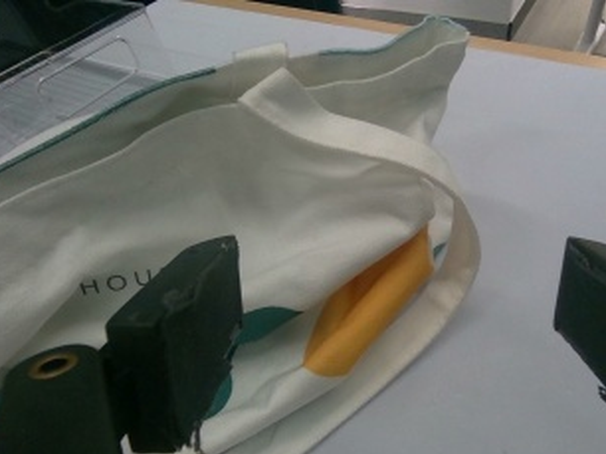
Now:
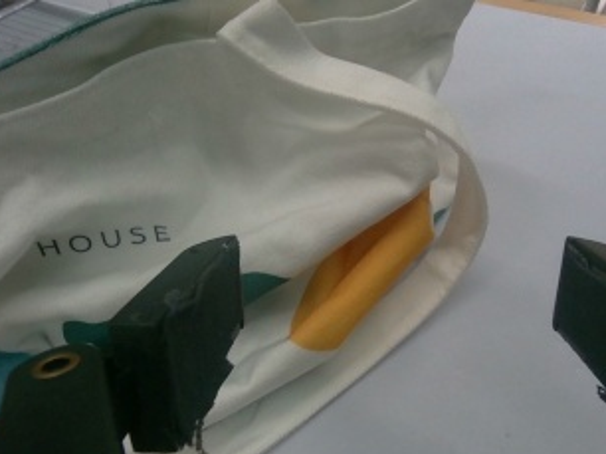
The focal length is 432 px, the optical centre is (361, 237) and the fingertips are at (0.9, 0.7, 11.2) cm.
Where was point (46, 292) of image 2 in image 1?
[87, 327]
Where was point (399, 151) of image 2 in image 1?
[397, 196]
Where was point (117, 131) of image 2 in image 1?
[155, 185]
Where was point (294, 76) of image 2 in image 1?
[304, 134]
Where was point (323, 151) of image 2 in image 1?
[331, 197]
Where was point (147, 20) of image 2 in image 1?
[179, 92]
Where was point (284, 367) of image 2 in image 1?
[299, 392]
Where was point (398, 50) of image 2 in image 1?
[397, 102]
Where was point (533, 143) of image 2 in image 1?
[525, 178]
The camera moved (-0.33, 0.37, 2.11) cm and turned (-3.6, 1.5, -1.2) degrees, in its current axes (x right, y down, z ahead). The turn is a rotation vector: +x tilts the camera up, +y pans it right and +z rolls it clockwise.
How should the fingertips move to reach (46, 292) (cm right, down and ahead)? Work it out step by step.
Same point in image 1: (87, 327)
Lens distortion: small
With the camera's turn undone = (87, 327) rotated by (3.6, -1.5, 1.2) degrees = (72, 294)
Disparity in x = 72 − 46 = 26 px
Pixels from centre = 72 − 361 = -289 px
Depth = (focal length × move right − pixels from centre × move ahead) / disparity = (432 × (-0.33) − (-289) × 2.11) / 26 = (-142.56 − (-609.79)) / 26 = 467.23 / 26 = 18.0 cm
Right of the camera ≈ -13.3 cm
Down from the camera ≈ 2.3 cm
Offset = (right, down, depth) − fingertips = (-13.3, 2.3, 18.0) − (0.9, 0.7, 11.2) = (-14.2, 1.6, 6.8) cm
Is that point where the fingertips would close? no
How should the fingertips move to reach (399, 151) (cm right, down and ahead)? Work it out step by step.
Same point in image 1: (397, 196)
Lens distortion: small
With the camera's turn undone = (397, 196) rotated by (3.6, -1.5, 1.2) degrees = (387, 169)
Disparity in y = 169 − 151 = 18 px
Pixels from centre = 169 − 237 = -68 px
Depth = (focal length × move down − pixels from centre × move ahead) / disparity = (432 × 0.37 − (-68) × 2.11) / 18 = (159.84 − (-143.48)) / 18 = 303.32 / 18 = 16.9 cm
Right of the camera = (x − centre x) × depth / focal length = (399 − 361) × 16.9 / 432 = 1.5 cm
Down from the camera = (y − centre y) × depth / focal length = (151 − 237) × 16.9 / 432 = -3.4 cm
Offset = (right, down, depth) − fingertips = (1.5, -3.4, 16.9) − (0.9, 0.7, 11.2) = (0.6, -4.1, 5.7) cm
Is that point where the fingertips would close? no
